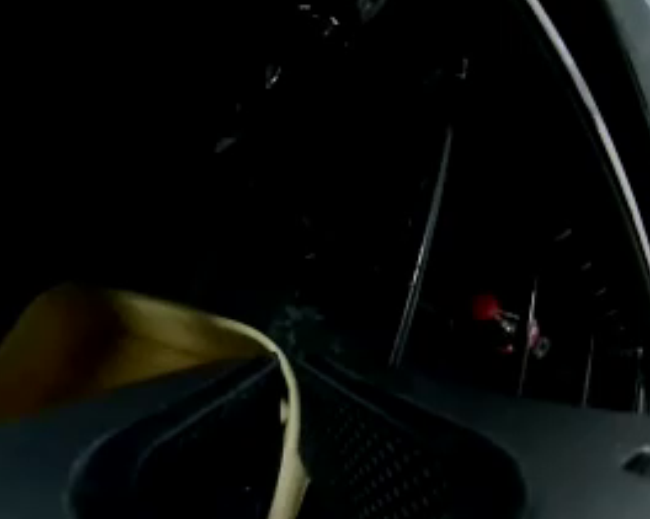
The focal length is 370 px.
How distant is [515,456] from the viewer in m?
0.058

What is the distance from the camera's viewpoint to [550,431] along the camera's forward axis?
62 millimetres

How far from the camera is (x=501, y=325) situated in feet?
1.356

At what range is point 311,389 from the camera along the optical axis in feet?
0.356

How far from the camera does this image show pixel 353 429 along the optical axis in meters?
0.094

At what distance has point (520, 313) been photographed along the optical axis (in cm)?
40.6

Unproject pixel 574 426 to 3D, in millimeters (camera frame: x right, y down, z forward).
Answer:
(45, 32, 62)

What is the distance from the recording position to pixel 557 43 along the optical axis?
166 millimetres

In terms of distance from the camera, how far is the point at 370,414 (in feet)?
0.284

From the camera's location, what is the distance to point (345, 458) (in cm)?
10.0
